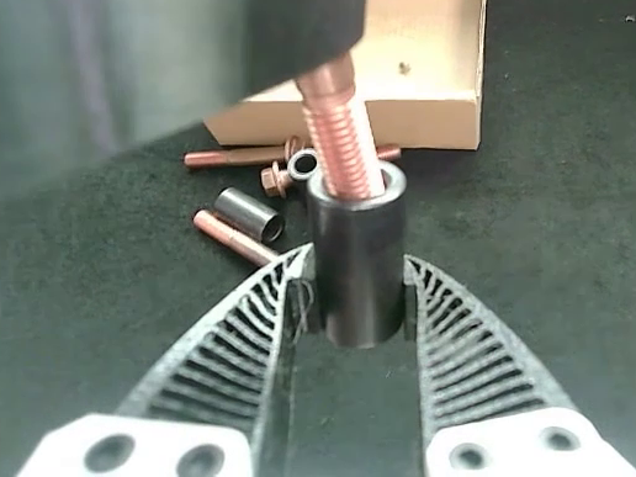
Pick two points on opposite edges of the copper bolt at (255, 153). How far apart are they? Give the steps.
Actual size ≈ 7.0 cm
Endpoints: (185, 164), (304, 146)
Size in the image = √((304 - 185)² + (164 - 146)²) = 120 px
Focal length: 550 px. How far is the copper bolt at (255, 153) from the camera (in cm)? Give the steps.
Distance = focal length · actual size / size in the image = 550 · 7.0 / 120 = 32.1 cm
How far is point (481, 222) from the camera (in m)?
0.28
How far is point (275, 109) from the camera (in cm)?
29.1
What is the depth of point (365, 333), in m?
0.12
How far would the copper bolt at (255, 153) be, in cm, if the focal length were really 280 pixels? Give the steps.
Distance = focal length · actual size / size in the image = 280 · 7.0 / 120 = 16.3 cm
